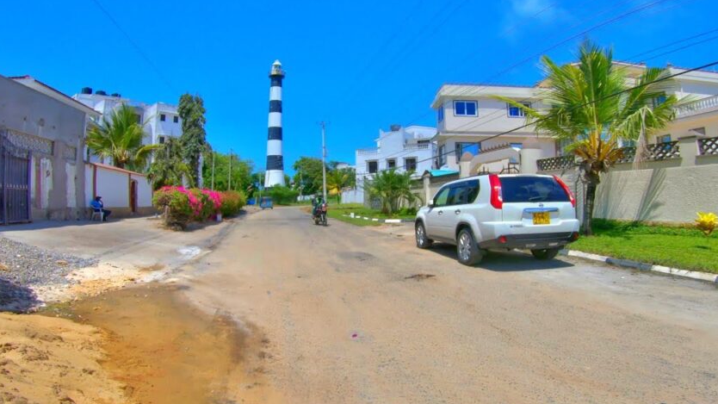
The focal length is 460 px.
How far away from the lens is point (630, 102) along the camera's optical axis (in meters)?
12.1

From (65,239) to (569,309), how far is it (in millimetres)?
10801

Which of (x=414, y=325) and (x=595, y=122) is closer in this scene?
(x=414, y=325)

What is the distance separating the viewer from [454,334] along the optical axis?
15.8ft

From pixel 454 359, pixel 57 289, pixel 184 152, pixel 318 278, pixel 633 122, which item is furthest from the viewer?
pixel 184 152

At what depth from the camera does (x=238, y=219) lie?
3114cm

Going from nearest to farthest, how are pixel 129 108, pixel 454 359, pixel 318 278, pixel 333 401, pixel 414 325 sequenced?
pixel 333 401
pixel 454 359
pixel 414 325
pixel 318 278
pixel 129 108

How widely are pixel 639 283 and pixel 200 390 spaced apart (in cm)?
659

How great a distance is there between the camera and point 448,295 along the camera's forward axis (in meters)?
6.62

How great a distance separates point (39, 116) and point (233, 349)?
47.4 feet

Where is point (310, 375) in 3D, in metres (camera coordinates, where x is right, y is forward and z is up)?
(-0.41, 3.85, -1.46)

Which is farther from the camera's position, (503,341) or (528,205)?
(528,205)

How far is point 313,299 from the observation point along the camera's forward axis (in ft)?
21.7

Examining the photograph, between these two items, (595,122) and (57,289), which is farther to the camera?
(595,122)

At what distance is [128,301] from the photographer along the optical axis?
6.37 meters

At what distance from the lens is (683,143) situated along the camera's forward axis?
39.5 feet

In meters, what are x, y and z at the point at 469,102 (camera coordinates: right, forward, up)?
(8.15, 34.22, 7.32)

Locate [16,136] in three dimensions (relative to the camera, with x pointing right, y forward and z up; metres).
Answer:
(-10.24, 14.06, 1.95)

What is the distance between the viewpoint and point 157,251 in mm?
11351

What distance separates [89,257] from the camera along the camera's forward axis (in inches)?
356

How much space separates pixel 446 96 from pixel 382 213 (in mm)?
10282

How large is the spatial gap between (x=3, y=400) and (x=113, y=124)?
29518 millimetres

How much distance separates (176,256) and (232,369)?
7.67 meters
